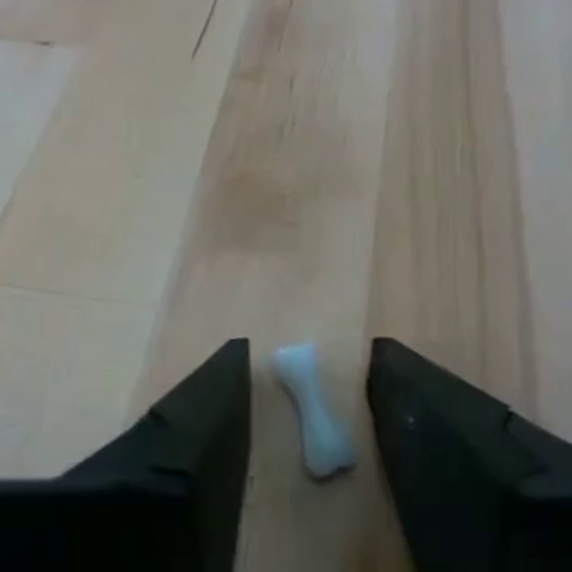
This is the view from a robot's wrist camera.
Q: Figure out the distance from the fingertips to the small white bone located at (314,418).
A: It measures 21 mm.
